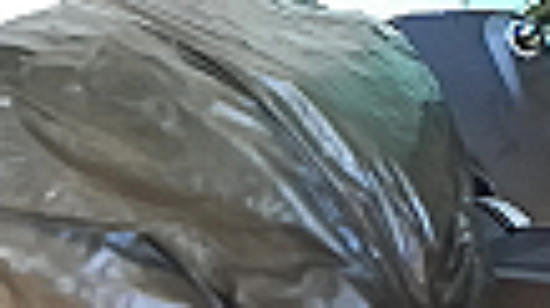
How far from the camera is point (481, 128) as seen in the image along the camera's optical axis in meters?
0.547

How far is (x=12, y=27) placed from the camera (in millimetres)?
218

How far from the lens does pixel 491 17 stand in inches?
23.54

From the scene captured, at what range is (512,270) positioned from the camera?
0.221 metres

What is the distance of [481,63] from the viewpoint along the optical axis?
575 millimetres

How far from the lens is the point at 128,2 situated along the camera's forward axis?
0.738ft

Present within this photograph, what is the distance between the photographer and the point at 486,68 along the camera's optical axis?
1.887 ft

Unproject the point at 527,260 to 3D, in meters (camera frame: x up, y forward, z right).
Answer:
(-0.056, 0.239, 0.133)

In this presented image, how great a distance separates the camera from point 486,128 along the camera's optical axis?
0.549 meters

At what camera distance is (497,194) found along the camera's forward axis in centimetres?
47.7

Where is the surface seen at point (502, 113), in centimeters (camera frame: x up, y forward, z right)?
(5.1, 56.2, 28.8)
